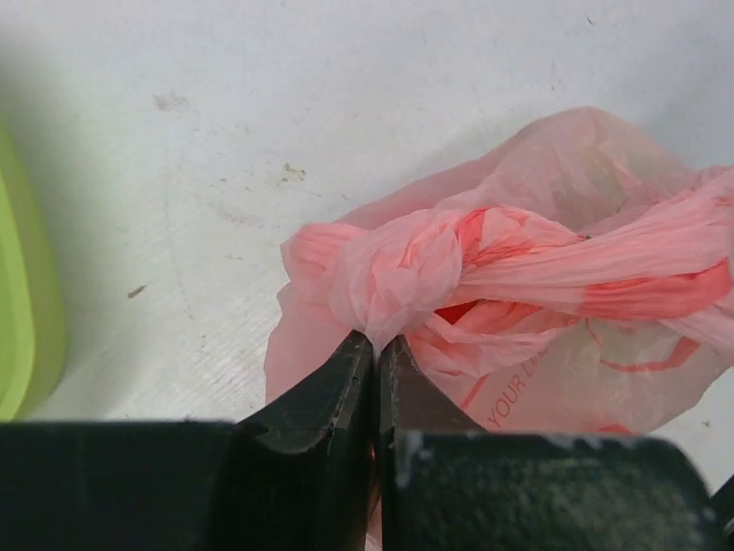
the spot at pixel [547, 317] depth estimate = 162 millimetres.
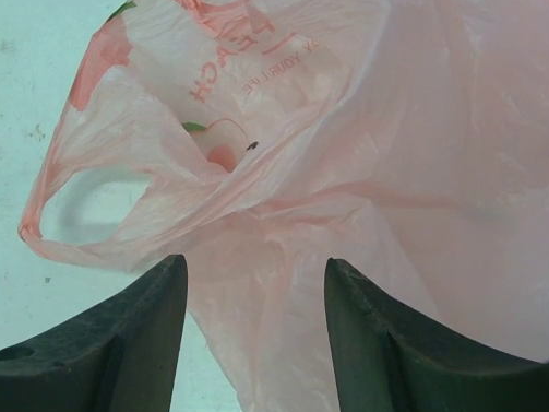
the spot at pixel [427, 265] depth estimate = 310 millimetres.
